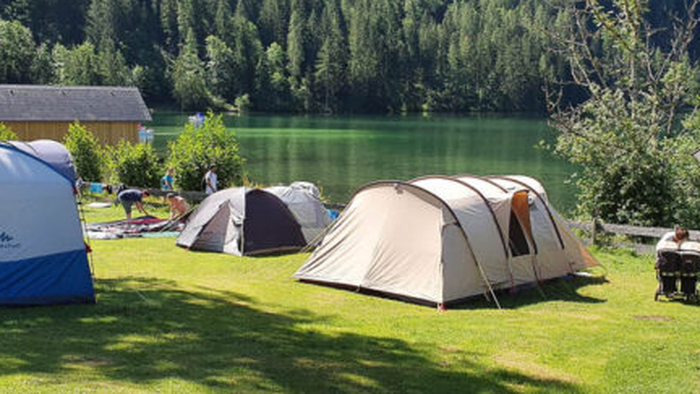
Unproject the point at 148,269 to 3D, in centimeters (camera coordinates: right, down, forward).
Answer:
(-405, 148, 1727)

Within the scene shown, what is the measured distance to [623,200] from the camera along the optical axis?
72.5 feet

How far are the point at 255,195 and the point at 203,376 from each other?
10.7 meters

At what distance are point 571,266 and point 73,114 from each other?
37668 mm

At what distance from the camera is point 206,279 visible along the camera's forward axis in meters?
16.5

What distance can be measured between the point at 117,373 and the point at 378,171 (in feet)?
139

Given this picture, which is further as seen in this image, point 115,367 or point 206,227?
point 206,227

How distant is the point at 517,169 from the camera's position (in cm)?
5216

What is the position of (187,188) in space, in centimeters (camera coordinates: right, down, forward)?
(-549, -26, 2912)

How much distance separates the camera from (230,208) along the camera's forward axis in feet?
65.8

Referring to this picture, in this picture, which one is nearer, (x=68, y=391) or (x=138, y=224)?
(x=68, y=391)

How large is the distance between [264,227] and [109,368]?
9.96 m

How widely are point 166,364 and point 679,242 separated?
9512mm

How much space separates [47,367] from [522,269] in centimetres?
885

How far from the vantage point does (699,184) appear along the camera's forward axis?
2091cm

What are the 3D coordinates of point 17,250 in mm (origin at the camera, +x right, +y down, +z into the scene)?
(-5035, 821, 13125)

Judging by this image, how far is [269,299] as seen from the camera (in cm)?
1463

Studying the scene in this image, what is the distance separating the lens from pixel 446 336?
12.1 meters

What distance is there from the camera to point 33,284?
43.3 ft

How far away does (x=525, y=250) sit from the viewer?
51.9ft

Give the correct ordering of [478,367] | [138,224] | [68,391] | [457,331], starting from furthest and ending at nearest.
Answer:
[138,224]
[457,331]
[478,367]
[68,391]

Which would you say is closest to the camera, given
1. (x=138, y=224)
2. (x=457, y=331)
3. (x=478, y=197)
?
(x=457, y=331)

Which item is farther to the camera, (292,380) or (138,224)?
(138,224)
